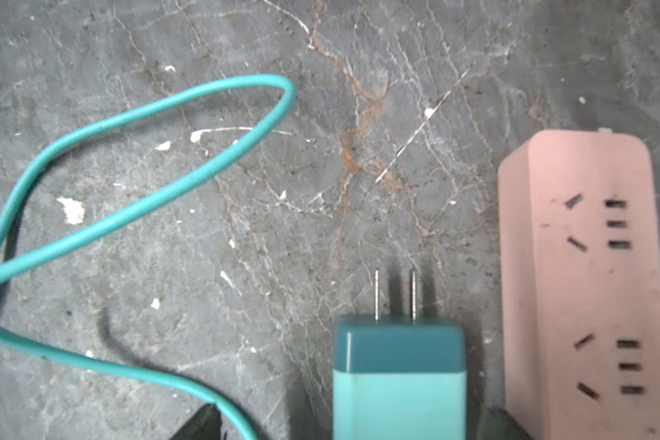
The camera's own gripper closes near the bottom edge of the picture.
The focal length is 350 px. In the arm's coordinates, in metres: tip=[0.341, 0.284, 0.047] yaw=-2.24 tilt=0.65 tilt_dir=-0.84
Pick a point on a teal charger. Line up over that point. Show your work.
Teal charger: at (398, 359)
Going straight down, the gripper lands at: (357, 417)
Offset right in the image ≈ 0.012 m
Offset up in the image ≈ 0.014 m
Image right, in the arm's axes = (cos(yaw), sin(yaw)) = (cos(-2.24), sin(-2.24)) = (-0.620, -0.784)
Image up, in the arm's axes = (-sin(yaw), cos(yaw)) = (0.784, -0.620)
Move = offset right × image right + offset up × image up = 0.012 × (-0.620, -0.784) + 0.014 × (0.784, -0.620) = (0.004, -0.018) m
New position = tip + move = (0.341, 0.284) + (0.004, -0.018) = (0.345, 0.266) m
Distance to move = √(0.004² + (-0.018)²) = 0.018 m
Already lined up (within 0.02 m)? 0.018 < 0.02, so yes
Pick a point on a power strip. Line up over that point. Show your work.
Power strip: at (589, 372)
Going straight down, the gripper lands at: (357, 417)
Offset right in the image ≈ 0.072 m
Offset up in the image ≈ 0.009 m
Image right, in the arm's axes = (cos(yaw), sin(yaw)) = (cos(-2.24), sin(-2.24)) = (-0.620, -0.784)
Image up, in the arm's axes = (-sin(yaw), cos(yaw)) = (0.784, -0.620)
Move = offset right × image right + offset up × image up = 0.072 × (-0.620, -0.784) + 0.009 × (0.784, -0.620) = (-0.038, -0.062) m
New position = tip + move = (0.341, 0.284) + (-0.038, -0.062) = (0.303, 0.222) m
Distance to move = √((-0.038)² + (-0.062)²) = 0.073 m
Already lined up (within 0.02 m)? 0.073 ≥ 0.02, so no
